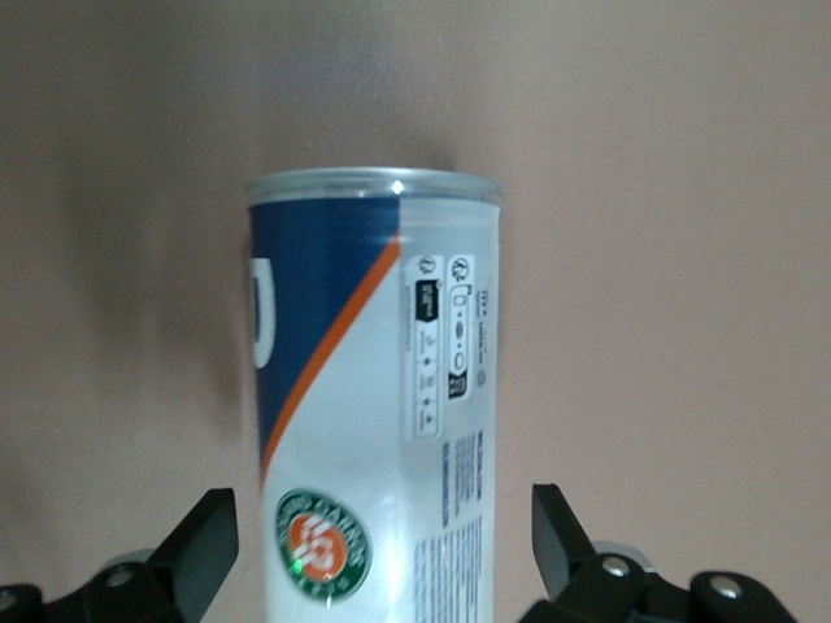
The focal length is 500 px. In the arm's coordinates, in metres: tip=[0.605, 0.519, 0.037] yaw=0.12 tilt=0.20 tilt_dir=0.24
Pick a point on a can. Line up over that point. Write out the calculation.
Can: at (377, 260)
Where the gripper would land: (385, 496)
Offset right in the picture ≈ -0.005 m
Offset up in the picture ≈ 0.076 m
Picture right, in the arm's axes = (cos(yaw), sin(yaw)) = (cos(0.12), sin(0.12)) = (0.993, 0.120)
Picture up, in the arm's axes = (-sin(yaw), cos(yaw)) = (-0.120, 0.993)
Move = offset right × picture right + offset up × picture up = -0.005 × (0.993, 0.120) + 0.076 × (-0.120, 0.993) = (-0.014, 0.075) m
Goal = tip + move = (0.605, 0.519) + (-0.014, 0.075) = (0.591, 0.594) m
Length of the move = √((-0.014)² + 0.075²) = 0.076 m
Lined up already (within 0.02 m)? 0.076 ≥ 0.02, so no
